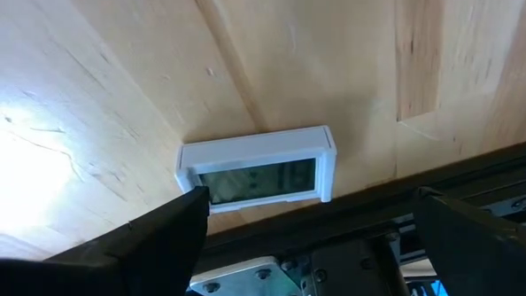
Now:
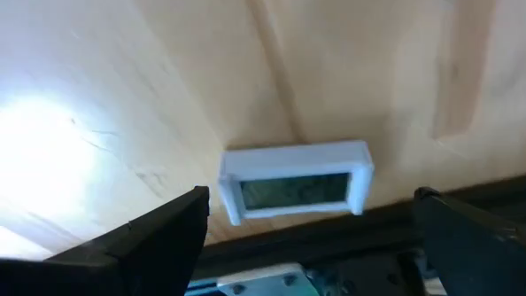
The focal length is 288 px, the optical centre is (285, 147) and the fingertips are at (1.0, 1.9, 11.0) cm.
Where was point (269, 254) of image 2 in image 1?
[241, 249]
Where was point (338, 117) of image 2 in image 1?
[298, 102]
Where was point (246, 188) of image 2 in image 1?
[207, 181]
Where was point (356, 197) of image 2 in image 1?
[323, 184]
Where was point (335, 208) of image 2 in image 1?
[304, 197]
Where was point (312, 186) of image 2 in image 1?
[276, 175]
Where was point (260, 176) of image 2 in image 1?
[222, 168]
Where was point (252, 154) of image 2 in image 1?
[212, 146]
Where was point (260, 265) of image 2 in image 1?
[232, 261]
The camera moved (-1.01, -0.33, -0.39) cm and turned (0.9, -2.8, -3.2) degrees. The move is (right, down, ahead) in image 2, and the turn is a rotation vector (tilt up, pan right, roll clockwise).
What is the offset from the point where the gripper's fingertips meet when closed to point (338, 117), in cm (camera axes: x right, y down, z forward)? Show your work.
In image 1: (298, 102)
Lens distortion: small
Corrected for the turn = (298, 102) rotated by (-0.9, 2.8, 3.2) degrees = (314, 108)
Shift in x = 314 − 338 = -24 px
Pixels from centre = 314 − 285 = 29 px
Depth = (focal length × move right − pixels from centre × move ahead) / shift = (288 × (-1.01) − 29 × (-0.39)) / (-24) = (-290.88 − (-11.31)) / (-24) = -279.57 / (-24) = 11.6 cm
Right of the camera = (x − centre x) × depth / focal length = (338 − 285) × 11.6 / 288 = 2.1 cm
Down from the camera = (y − centre y) × depth / focal length = (117 − 147) × 11.6 / 288 = -1.2 cm
From the fingertips = (right, down, depth) − fingertips = (2.1, -1.2, 11.6) − (1.0, 1.9, 11.0) = (1.1, -3.1, 0.6) cm
Between the fingers? no
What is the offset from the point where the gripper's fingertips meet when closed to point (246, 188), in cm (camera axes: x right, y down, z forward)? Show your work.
In image 1: (207, 181)
Lens distortion: small
Corrected for the turn = (207, 181) rotated by (-0.9, 2.8, 3.2) degrees = (220, 181)
Shift in x = 220 − 246 = -26 px
Pixels from centre = 220 − 285 = -65 px
Depth = (focal length × move right − pixels from centre × move ahead) / shift = (288 × (-1.01) − (-65) × (-0.39)) / (-26) = (-290.88 − 25.35) / (-26) = -316.23 / (-26) = 12.2 cm
Right of the camera = (x − centre x) × depth / focal length = (246 − 285) × 12.2 / 288 = -1.7 cm
Down from the camera = (y − centre y) × depth / focal length = (188 − 147) × 12.2 / 288 = 1.7 cm
From the fingertips = (right, down, depth) − fingertips = (-1.7, 1.7, 12.2) − (1.0, 1.9, 11.0) = (-2.7, -0.2, 1.2) cm
Between the fingers? maybe
